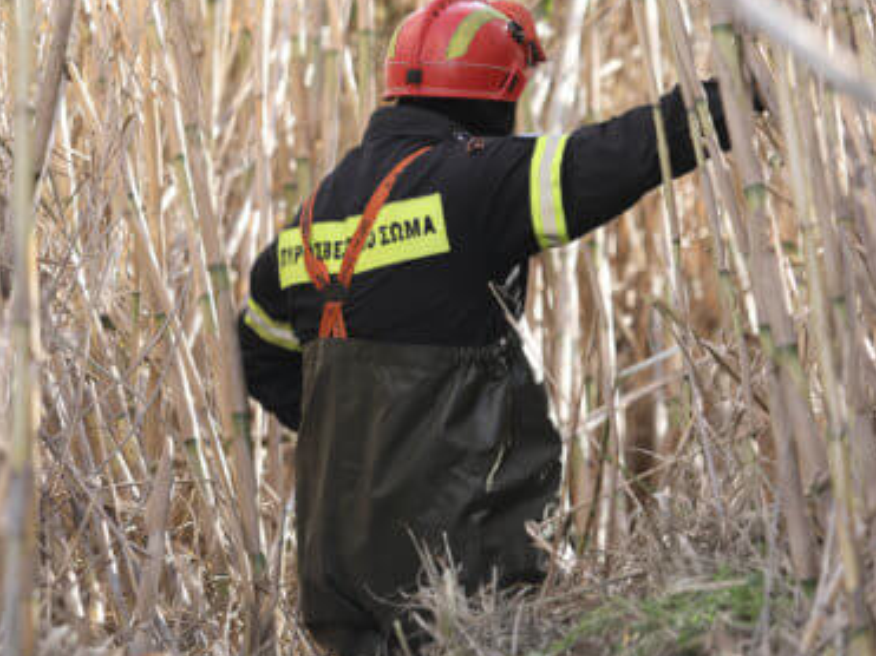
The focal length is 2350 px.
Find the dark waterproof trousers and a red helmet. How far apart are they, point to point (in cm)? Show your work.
Dark waterproof trousers: pixel (414, 482), depth ~ 404.6 cm
Red helmet: pixel (463, 50), depth ~ 410.5 cm
Offset in the image plane ~ 75.7 cm
Depth offset = 410.5 - 404.6 = 5.9 cm
Distance = sqrt(offset in the image plane**2 + depth offset**2) = sqrt(75.7**2 + 5.9**2) = 75.9 cm
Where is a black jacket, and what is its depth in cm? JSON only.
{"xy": [449, 230], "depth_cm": 398.4}
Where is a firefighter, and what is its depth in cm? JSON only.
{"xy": [430, 322], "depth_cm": 404.9}
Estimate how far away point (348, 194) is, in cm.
411.4
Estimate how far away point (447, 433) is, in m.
4.052
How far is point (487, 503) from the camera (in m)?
4.056
